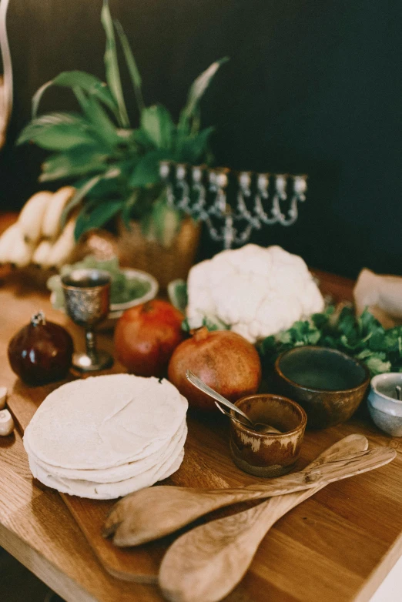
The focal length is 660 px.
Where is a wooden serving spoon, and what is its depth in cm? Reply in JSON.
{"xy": [198, 503], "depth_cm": 58.2}
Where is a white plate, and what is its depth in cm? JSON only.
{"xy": [128, 304], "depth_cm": 93.0}
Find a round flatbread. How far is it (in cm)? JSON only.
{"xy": [105, 422], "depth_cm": 64.8}
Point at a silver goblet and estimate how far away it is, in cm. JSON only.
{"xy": [88, 312], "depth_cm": 78.9}
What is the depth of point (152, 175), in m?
0.958
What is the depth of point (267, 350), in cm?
80.8
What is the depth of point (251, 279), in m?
0.827
